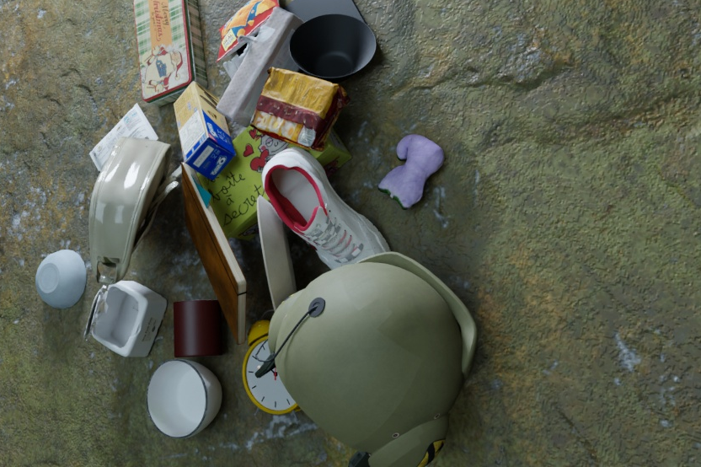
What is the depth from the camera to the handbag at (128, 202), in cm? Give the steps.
Edge pixels: (170, 144), (93, 274)
Real size across the view ~ 23.6 cm
Size in the image = sqrt((170 - 93)**2 + (274 - 144)**2) = 151 px
Focal length ~ 770 px
Depth = focal length * real size / size in the image = 770 * 23.6 / 151 = 120.3 cm
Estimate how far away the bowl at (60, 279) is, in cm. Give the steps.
Edge pixels: (60, 249), (60, 309)
Real size across the view ~ 10.6 cm
Size in the image = 309 - 249 = 60 px
Depth = focal length * real size / size in the image = 770 * 10.6 / 60 = 136.0 cm
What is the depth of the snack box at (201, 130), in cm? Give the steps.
Edge pixels: (189, 85), (216, 177)
Real size across the view ~ 14.9 cm
Size in the image = sqrt((216 - 189)**2 + (177 - 85)**2) = 96 px
Depth = focal length * real size / size in the image = 770 * 14.9 / 96 = 119.5 cm
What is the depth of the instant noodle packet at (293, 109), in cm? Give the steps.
Edge pixels: (259, 95), (336, 120)
Real size across the view ~ 11.3 cm
Size in the image = sqrt((336 - 259)**2 + (120 - 95)**2) = 81 px
Depth = focal length * real size / size in the image = 770 * 11.3 / 81 = 107.4 cm
